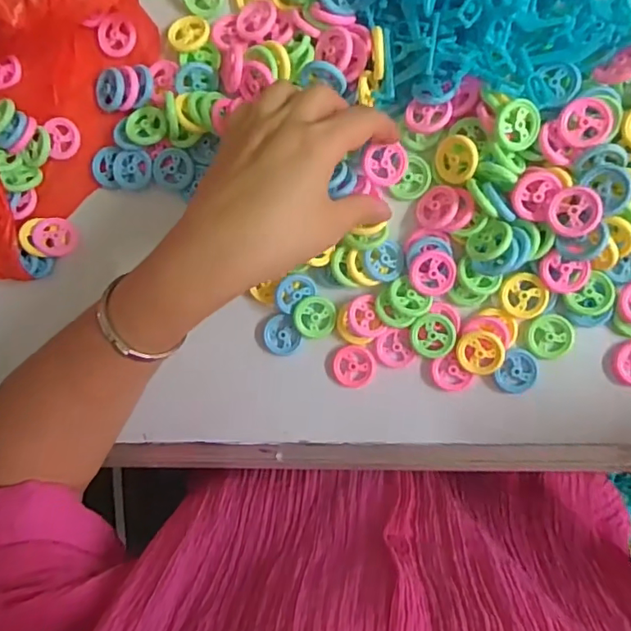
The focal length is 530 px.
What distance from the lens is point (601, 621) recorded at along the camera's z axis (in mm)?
320

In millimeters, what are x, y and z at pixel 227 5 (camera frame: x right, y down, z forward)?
(-61, -215, 366)

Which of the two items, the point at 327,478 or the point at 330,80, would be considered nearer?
the point at 330,80

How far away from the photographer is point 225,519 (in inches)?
14.02

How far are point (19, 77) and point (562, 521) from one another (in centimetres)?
51.7

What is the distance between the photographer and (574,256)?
0.324 metres

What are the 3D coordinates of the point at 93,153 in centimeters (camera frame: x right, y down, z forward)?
(-16.2, -11.8, 38.7)

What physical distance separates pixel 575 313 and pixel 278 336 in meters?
0.197

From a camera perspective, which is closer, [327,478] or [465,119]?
[465,119]

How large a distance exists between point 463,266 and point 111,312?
0.217 meters

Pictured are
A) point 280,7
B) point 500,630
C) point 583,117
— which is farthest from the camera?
point 280,7

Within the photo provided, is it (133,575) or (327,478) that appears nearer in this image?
(133,575)

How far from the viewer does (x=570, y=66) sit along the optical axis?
327mm

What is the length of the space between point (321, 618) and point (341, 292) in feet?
0.643

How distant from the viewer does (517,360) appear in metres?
0.350

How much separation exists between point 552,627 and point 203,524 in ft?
0.698

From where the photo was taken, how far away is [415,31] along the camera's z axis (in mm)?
320

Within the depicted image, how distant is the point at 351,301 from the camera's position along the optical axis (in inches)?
14.12

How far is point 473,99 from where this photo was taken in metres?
0.335

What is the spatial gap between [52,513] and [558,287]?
34.2cm

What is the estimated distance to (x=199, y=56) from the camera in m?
0.366

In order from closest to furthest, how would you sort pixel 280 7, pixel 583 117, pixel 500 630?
pixel 500 630 → pixel 583 117 → pixel 280 7

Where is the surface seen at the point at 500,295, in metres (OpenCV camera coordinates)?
(0.121, -0.013, 0.345)
